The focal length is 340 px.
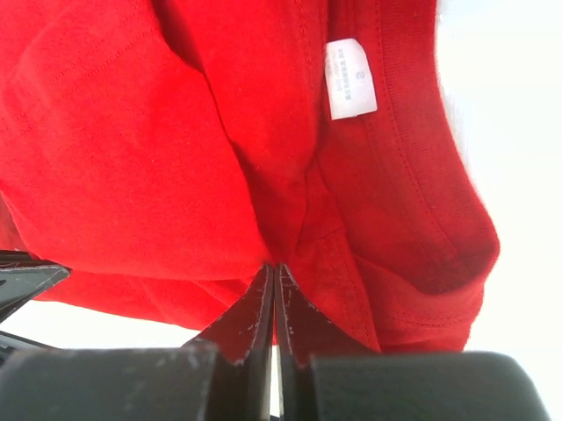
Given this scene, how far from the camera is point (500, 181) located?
0.12 meters

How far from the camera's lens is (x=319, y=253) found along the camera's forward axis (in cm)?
16.3

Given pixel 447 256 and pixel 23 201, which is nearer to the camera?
pixel 447 256

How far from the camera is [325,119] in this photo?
0.444 feet

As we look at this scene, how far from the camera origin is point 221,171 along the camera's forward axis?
158 mm

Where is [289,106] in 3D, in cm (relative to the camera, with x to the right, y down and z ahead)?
(0.3, -4.2, 13.3)

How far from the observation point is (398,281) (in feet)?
0.52

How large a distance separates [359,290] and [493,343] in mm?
62

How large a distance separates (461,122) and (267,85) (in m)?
0.07

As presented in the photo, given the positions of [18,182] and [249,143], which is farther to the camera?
[18,182]

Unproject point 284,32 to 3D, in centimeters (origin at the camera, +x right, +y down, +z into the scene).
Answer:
(0.1, -6.3, 11.6)

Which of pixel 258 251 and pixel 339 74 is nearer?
pixel 339 74

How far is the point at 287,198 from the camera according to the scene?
16.0cm

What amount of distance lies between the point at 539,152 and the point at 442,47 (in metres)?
0.05

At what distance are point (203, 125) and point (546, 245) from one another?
14.3 centimetres

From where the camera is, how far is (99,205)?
0.18 metres

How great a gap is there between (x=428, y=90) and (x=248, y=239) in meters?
0.10

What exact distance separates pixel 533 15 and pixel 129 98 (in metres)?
0.15

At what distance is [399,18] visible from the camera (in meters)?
0.10

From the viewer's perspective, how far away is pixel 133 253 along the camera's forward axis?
0.19m

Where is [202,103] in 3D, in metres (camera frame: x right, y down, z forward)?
(-0.034, -0.048, 0.147)
